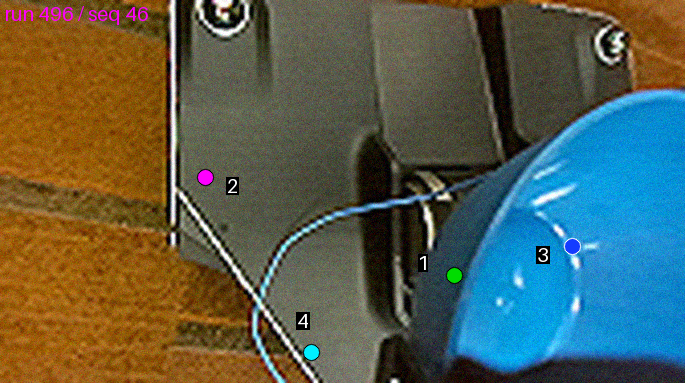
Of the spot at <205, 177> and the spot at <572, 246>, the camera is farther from the spot at <205, 177>.
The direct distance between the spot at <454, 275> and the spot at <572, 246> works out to 8 cm.
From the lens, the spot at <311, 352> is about 36 cm away.
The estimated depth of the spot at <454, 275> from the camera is 16 cm.
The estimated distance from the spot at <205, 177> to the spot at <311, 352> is 23 cm.
